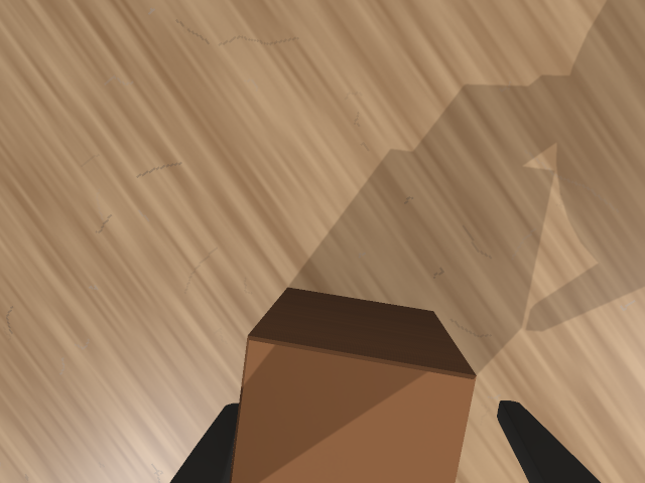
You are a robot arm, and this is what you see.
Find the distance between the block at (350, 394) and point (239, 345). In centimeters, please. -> Approximately 6.2 cm
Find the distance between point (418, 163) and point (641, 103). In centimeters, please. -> Approximately 6.5 cm
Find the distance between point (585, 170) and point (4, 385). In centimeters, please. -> Approximately 21.1 cm
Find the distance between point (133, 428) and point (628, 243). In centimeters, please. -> Approximately 17.5 cm
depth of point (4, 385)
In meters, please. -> Approximately 0.144 m
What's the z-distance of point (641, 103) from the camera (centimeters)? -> Approximately 11.4 cm
